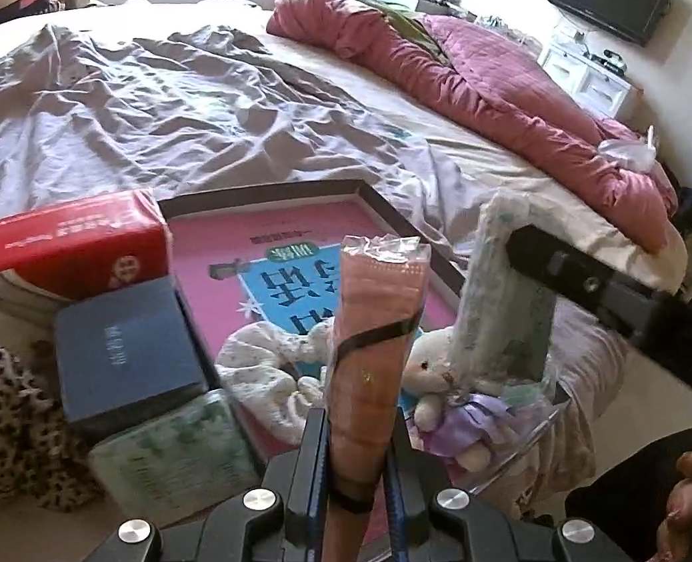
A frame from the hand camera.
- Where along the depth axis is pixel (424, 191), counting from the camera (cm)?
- 49.9 centimetres
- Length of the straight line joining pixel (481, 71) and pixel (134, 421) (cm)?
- 104.2 centimetres
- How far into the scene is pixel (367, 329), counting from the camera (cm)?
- 9.7 centimetres
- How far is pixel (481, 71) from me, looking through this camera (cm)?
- 90.0 centimetres
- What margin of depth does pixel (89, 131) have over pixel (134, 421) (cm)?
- 25.6 centimetres
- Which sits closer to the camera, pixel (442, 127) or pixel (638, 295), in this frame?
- Pixel (638, 295)
